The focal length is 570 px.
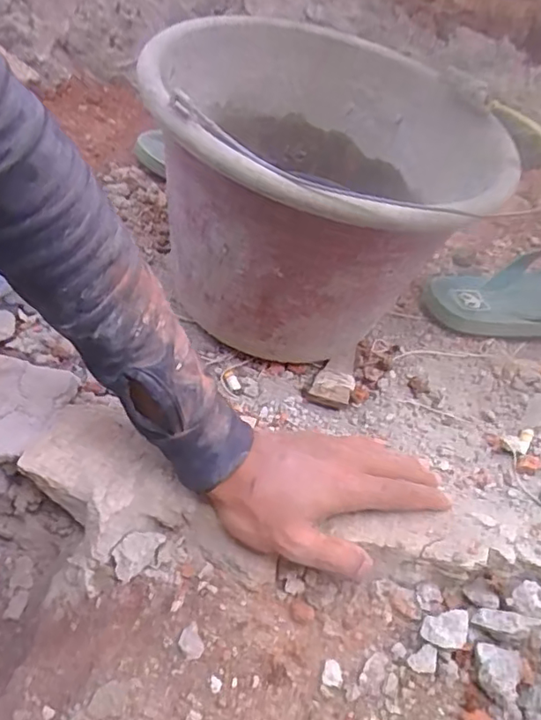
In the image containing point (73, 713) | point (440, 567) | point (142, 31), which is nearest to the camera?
point (73, 713)

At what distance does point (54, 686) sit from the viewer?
1.113 feet

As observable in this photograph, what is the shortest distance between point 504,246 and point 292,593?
1.723 ft

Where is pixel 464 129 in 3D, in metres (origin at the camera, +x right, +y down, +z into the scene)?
(0.154, -0.182, 0.451)

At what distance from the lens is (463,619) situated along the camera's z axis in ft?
1.175

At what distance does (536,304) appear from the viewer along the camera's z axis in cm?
59.5

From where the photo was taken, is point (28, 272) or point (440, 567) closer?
point (28, 272)

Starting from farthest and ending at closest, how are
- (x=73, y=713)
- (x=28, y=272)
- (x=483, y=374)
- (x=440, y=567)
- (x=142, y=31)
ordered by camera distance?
(x=142, y=31)
(x=483, y=374)
(x=440, y=567)
(x=73, y=713)
(x=28, y=272)

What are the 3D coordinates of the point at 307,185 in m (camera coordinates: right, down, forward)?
(0.021, -0.097, 0.316)

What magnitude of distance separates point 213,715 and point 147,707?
39 millimetres

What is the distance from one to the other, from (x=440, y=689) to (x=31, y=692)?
24.4cm

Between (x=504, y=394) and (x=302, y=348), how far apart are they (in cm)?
18.9

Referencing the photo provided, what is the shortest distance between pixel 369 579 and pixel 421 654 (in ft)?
0.173

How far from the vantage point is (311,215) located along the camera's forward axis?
0.333 meters

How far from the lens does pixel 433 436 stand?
0.466 m

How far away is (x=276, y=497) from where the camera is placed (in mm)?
342

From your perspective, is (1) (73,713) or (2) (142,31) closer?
(1) (73,713)

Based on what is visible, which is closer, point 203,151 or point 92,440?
point 203,151

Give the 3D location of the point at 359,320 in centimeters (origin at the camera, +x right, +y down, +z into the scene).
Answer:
(7.0, -3.1, 45.1)

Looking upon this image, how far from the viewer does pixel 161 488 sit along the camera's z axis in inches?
14.67

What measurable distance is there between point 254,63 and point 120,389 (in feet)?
1.125

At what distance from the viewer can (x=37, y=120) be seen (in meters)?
0.260

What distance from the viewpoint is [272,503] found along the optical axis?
0.341m
